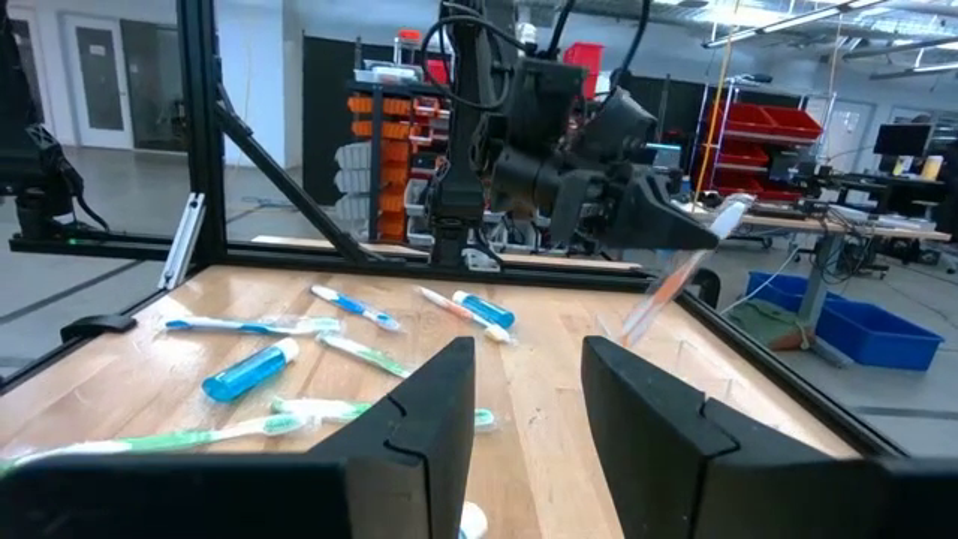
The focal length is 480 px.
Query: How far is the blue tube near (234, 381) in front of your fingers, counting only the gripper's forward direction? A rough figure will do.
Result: 0.26 m.
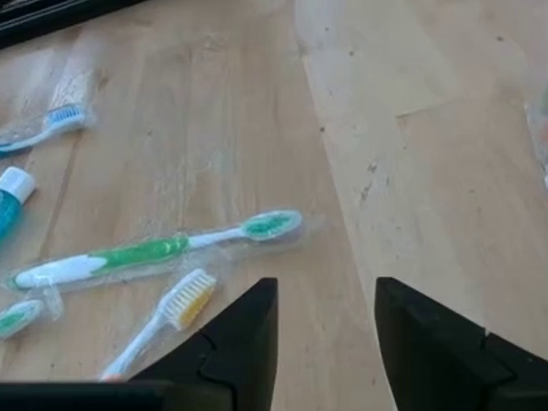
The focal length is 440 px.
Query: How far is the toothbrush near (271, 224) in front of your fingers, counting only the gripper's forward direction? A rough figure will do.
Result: 0.12 m.
